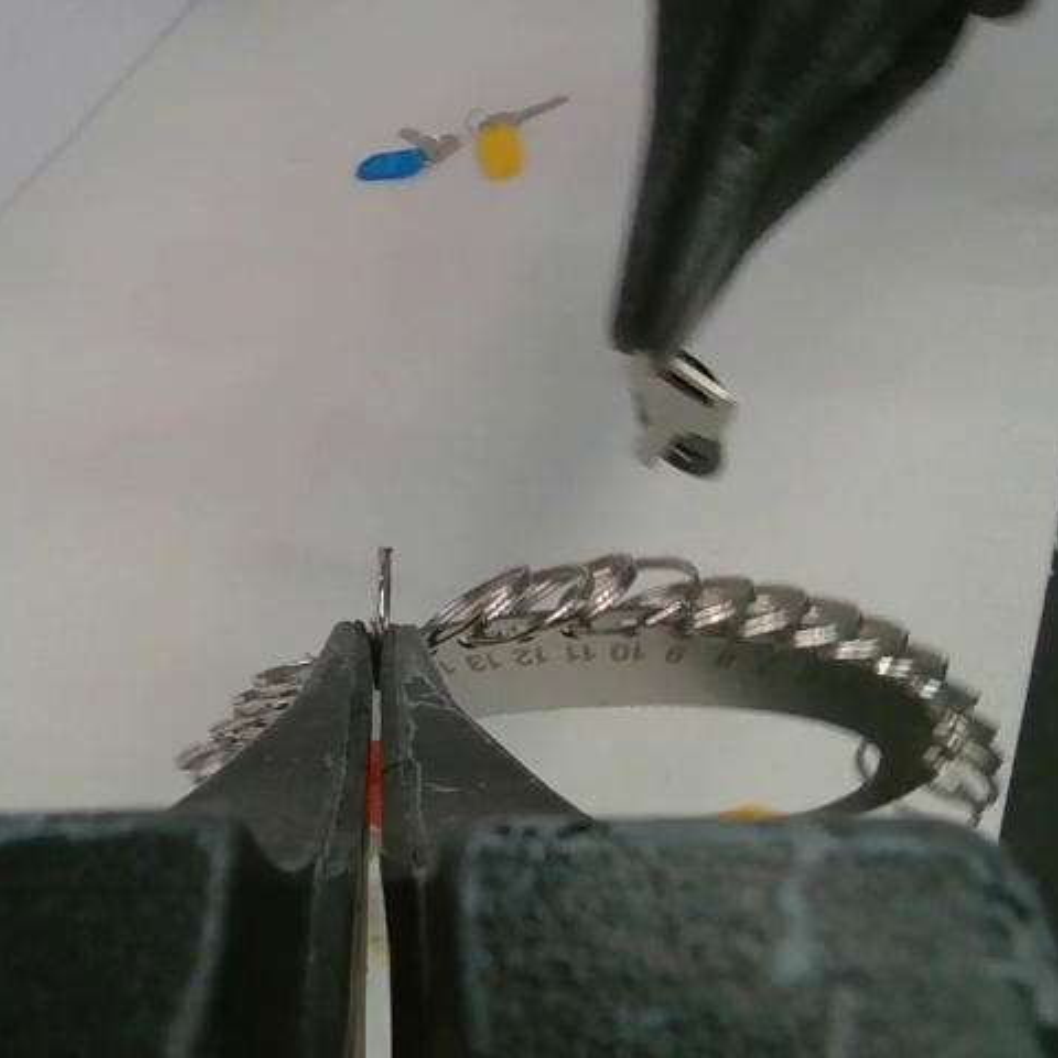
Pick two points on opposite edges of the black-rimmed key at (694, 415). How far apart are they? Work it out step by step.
Physical size ≈ 1.9 cm
Edges: (636, 418), (735, 413)
Apparent size = √((735 - 636)² + (418 - 413)²) = 99 px
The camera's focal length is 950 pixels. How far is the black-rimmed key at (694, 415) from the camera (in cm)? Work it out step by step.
Depth = focal length × physical size / apparent size = 950 × 1.9 / 99 = 18.2 cm
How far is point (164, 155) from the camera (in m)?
0.691
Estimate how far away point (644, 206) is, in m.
0.155
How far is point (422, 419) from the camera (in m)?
0.437
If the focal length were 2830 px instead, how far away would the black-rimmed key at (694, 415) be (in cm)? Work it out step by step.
Depth = focal length × physical size / apparent size = 2830 × 1.9 / 99 = 54.3 cm
